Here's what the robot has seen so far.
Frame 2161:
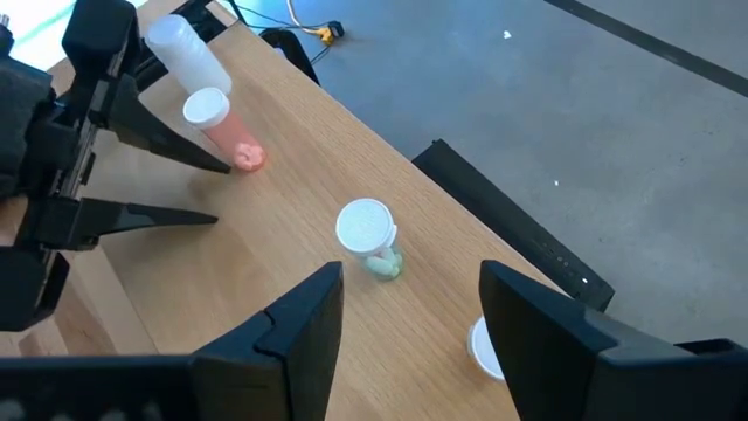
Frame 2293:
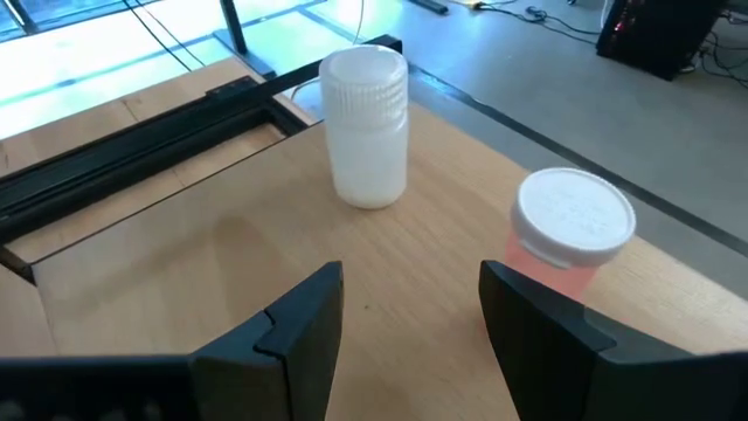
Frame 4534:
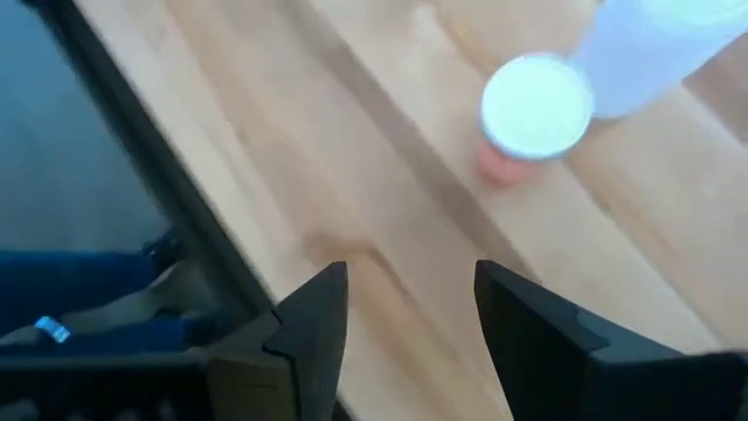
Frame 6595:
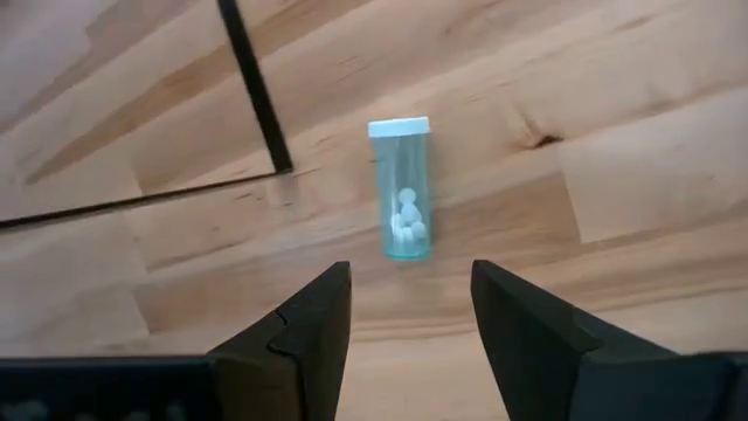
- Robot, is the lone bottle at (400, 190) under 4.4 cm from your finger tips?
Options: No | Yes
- No
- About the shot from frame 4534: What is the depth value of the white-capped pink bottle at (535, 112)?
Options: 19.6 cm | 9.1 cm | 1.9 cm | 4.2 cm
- 9.1 cm
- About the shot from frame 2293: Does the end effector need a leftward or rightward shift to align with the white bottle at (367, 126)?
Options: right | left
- left
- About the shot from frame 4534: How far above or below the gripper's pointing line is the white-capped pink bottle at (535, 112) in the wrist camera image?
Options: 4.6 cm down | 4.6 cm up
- 4.6 cm up
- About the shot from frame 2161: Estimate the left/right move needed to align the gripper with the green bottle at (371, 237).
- 1.6 cm to the left
